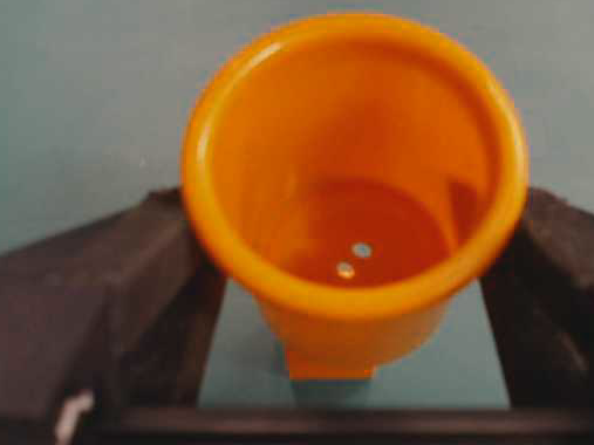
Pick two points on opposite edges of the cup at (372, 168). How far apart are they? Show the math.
Physical size ≈ 5.5 cm
Edges: (223, 268), (499, 85)
Size in the image = √((499 - 223)² + (268 - 85)²) = 331 px
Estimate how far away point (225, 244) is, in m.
0.11
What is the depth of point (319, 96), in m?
0.14
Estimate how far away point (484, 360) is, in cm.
21.4
